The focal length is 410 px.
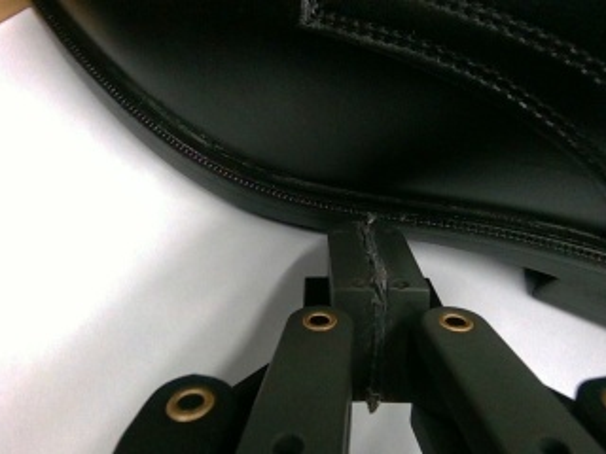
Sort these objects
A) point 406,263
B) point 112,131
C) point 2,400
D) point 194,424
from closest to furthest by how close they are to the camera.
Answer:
point 194,424, point 406,263, point 2,400, point 112,131

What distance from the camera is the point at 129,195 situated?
0.465ft

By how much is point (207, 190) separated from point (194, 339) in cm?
5.0

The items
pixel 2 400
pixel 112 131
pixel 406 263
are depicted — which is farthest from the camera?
pixel 112 131

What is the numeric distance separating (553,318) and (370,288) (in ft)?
0.336

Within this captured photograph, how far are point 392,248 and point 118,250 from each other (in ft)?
0.290

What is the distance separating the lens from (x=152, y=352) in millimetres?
120

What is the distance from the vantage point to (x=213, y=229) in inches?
5.38

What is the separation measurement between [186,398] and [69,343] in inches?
3.12

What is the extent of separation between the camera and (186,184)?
5.69 inches

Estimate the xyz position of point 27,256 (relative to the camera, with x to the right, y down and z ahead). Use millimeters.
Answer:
(-86, 9, 132)

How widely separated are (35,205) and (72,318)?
0.042 meters

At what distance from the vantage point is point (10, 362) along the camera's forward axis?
12.0 centimetres

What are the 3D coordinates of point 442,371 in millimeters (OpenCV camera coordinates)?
(22, 23, 64)

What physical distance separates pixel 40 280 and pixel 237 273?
0.059 meters

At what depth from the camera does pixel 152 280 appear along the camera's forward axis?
12.9 centimetres

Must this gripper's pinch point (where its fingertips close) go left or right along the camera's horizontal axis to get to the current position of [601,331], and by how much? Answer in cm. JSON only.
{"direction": "right", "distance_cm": 9.5}

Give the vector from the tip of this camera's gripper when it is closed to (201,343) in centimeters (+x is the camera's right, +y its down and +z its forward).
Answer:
(-4.6, 2.7, 0.9)

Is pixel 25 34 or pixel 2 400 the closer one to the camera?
pixel 2 400

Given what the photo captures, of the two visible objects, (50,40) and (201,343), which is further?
(50,40)

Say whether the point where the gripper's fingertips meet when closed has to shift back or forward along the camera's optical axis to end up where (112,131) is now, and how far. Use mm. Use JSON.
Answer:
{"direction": "forward", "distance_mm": 38}

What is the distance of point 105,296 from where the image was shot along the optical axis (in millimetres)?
127

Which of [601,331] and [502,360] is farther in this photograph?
[601,331]

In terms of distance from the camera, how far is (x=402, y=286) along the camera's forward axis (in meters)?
0.080

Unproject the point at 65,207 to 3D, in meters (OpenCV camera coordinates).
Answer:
(-0.078, -0.007, 0.139)

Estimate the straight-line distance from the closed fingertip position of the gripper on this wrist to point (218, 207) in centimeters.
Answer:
5.3

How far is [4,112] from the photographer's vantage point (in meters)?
0.150
